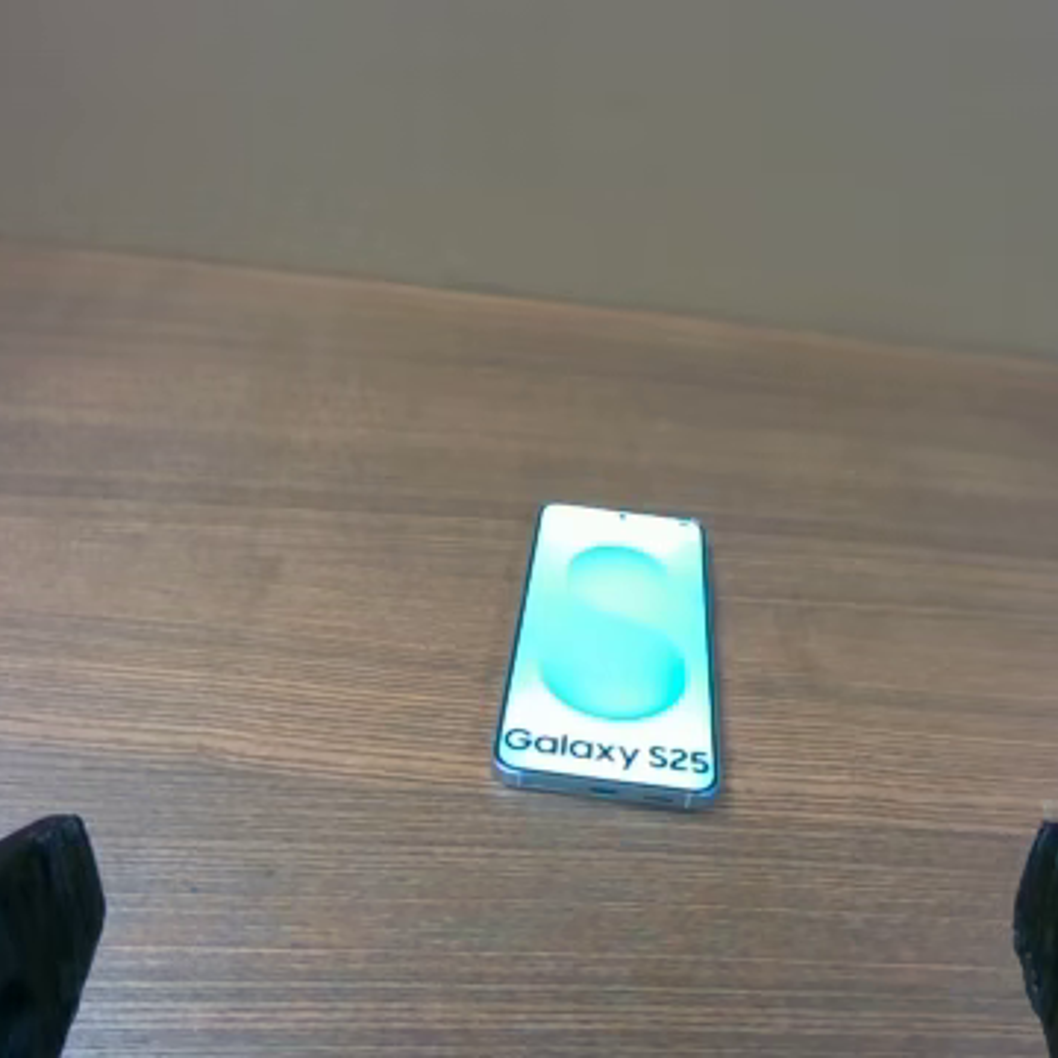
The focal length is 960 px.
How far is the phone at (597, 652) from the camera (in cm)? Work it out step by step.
Physical size: about 6.9 cm
Opposite edges: (515, 643), (713, 667)
Size in pixels = sqrt((713 - 515)^2 + (667 - 643)^2) = 199 px
Depth = focal length * physical size / size in pixels = 960 * 6.9 / 199 = 33.3 cm
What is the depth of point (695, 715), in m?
0.309
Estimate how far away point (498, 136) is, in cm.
54.5
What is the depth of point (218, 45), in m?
0.515
